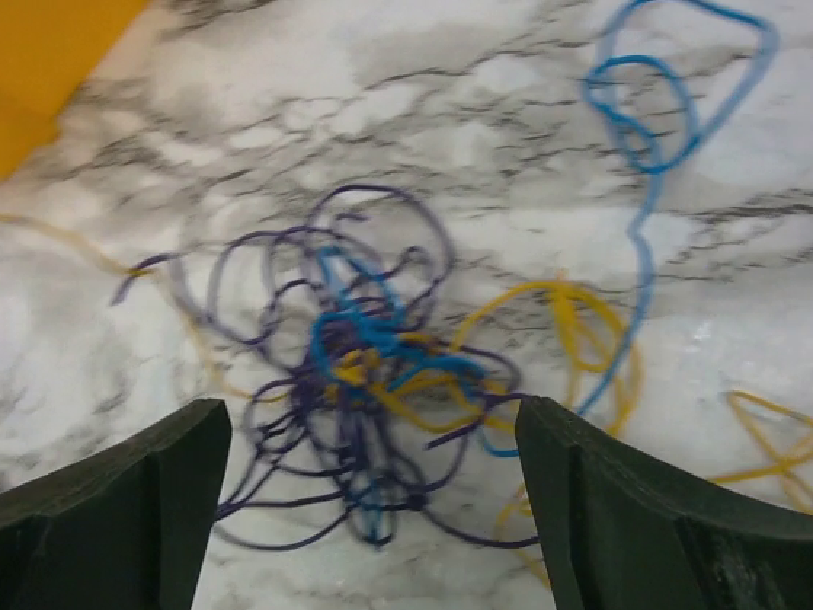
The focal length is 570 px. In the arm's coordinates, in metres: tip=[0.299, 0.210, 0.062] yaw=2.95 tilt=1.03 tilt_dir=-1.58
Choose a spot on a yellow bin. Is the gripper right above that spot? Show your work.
Yellow bin: at (10, 50)
Going straight down, the gripper lands at: (418, 413)
Gap right in the image ≈ -0.148 m
Gap up in the image ≈ 0.140 m
Image right, in the arm's axes = (cos(yaw), sin(yaw)) = (cos(2.95), sin(2.95)) = (-0.982, 0.190)
Image up, in the arm's axes = (-sin(yaw), cos(yaw)) = (-0.190, -0.982)
Move = gap right × image right + gap up × image up = -0.148 × (-0.982, 0.190) + 0.140 × (-0.190, -0.982) = (0.119, -0.166) m
New position = tip + move = (0.299, 0.210) + (0.119, -0.166) = (0.418, 0.044) m
Length of the move = √(0.119² + (-0.166)²) = 0.204 m
Lined up (within 0.02 m)? 0.204 ≥ 0.02, so no
